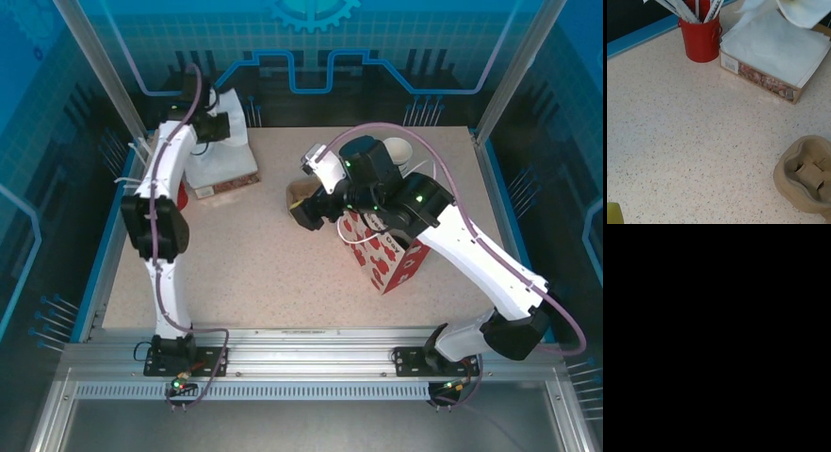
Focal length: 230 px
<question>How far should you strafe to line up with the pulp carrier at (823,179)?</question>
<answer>0.163m right, approximately.</answer>
